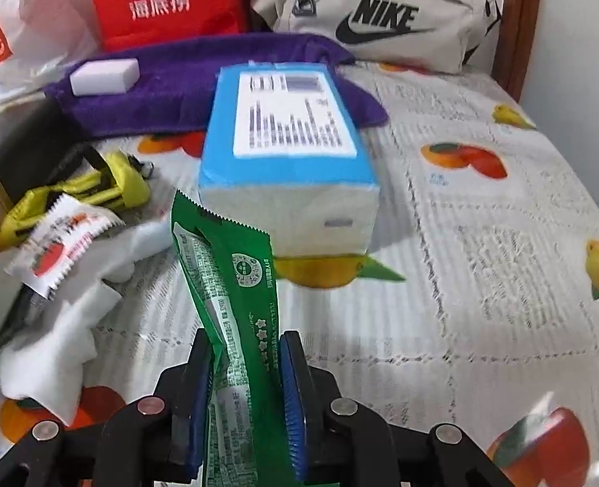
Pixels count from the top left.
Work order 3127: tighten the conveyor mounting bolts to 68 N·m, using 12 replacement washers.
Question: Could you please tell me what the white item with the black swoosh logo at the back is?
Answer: A Nike bag

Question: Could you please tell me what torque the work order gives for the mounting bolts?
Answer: The work order gives a torque of 68 N·m for the mounting bolts.

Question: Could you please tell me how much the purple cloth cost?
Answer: I'm sorry, but the photo can't show what the purple cloth cost.

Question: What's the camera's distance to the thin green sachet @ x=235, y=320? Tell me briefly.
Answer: Close to 10.1 centimetres.

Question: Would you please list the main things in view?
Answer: A green packet, a blue and white box, a purple cloth, a white block, bags, a small white and red packet, a white cloth, a yellow and black item, and a patterned tablecloth

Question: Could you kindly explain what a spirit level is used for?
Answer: A spirit level is used to check whether a surface is perfectly horizontal or vertical.

